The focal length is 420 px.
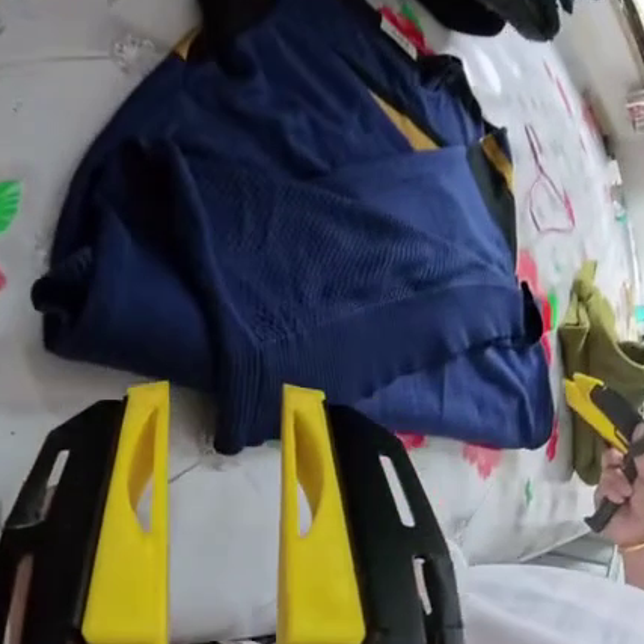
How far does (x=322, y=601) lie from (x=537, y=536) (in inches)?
27.48

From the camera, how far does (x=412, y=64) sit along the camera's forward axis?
44.2 centimetres

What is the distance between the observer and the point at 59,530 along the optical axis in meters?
0.061

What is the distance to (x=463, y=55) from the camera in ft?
1.933

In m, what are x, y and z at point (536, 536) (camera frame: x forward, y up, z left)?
(0.585, -0.320, -0.359)

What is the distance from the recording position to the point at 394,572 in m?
0.069

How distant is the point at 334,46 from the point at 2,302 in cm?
33.6

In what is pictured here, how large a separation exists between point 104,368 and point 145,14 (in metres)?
0.222

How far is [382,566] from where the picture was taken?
0.070 metres

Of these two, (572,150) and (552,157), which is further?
(572,150)

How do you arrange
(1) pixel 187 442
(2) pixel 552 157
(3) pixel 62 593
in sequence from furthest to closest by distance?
(2) pixel 552 157 → (1) pixel 187 442 → (3) pixel 62 593

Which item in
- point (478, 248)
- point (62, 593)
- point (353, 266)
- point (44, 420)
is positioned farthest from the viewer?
point (478, 248)

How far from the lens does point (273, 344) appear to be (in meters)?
0.221

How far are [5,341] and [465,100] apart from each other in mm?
574

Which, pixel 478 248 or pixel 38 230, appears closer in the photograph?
pixel 38 230

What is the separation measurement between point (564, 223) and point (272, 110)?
80.1cm

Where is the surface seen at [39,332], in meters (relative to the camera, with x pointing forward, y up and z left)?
(0.154, -0.001, 0.119)

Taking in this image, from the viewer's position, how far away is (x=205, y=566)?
18.7 centimetres

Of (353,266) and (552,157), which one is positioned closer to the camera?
(353,266)

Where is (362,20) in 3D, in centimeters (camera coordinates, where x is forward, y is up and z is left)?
(38.8, 31.2, -5.6)

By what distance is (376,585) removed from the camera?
2.59 inches

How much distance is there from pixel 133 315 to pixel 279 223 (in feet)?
0.376

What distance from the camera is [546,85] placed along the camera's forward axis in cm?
106.7
